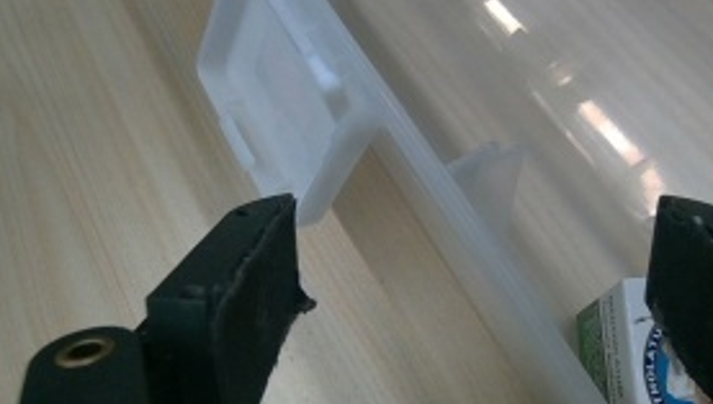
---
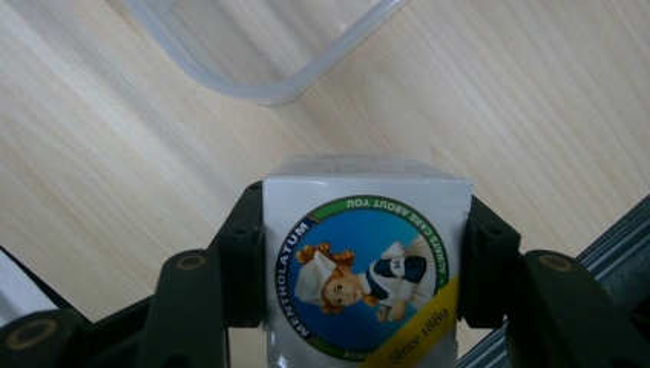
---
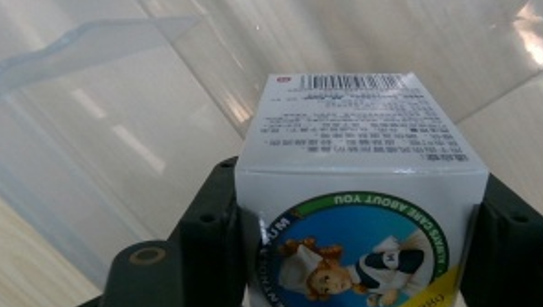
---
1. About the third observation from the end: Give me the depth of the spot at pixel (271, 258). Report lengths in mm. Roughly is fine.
~86 mm.
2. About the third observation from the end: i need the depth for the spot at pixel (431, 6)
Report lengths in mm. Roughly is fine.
~241 mm.
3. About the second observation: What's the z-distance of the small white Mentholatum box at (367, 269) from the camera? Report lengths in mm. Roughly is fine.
~74 mm.
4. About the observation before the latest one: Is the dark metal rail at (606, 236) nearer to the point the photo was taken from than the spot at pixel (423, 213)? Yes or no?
No.
